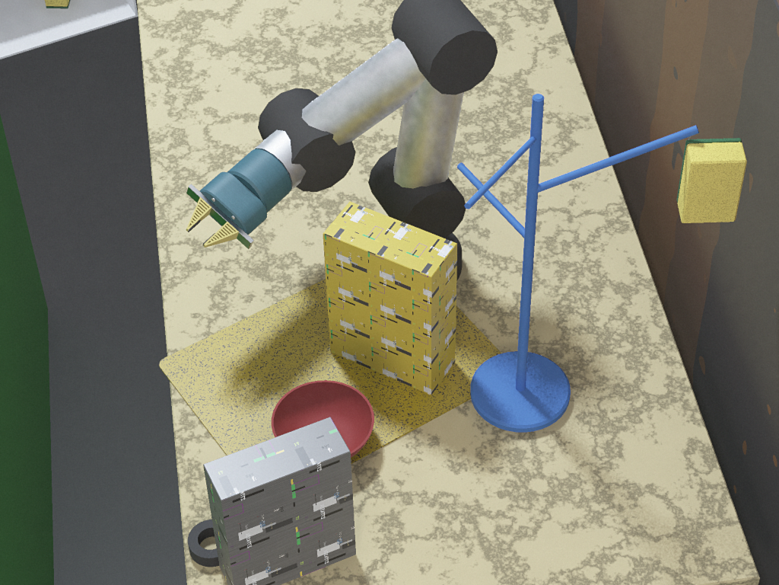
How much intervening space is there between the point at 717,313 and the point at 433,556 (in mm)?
524

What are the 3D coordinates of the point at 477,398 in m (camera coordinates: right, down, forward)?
(0.114, 0.137, 2.197)

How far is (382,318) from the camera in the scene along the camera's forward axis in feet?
7.095

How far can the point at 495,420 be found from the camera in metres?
2.174

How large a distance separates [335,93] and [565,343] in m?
0.458

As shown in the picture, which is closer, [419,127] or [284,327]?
[419,127]

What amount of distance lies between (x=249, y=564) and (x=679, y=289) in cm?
81.0

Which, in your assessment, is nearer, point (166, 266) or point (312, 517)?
point (312, 517)

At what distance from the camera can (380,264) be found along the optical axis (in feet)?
6.856

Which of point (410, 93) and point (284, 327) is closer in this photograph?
point (410, 93)

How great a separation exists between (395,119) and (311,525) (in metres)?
0.823

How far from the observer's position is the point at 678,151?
2356 mm

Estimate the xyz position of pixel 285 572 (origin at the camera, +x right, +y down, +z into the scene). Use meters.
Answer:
(-0.123, 0.331, 2.016)

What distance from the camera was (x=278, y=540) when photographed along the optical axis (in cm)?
196.4

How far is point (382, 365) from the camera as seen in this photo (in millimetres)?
2231

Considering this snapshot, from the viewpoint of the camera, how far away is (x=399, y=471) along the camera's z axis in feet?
7.026

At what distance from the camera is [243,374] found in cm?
225.0

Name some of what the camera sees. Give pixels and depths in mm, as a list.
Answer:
- bowl [323, 405]: 2194 mm
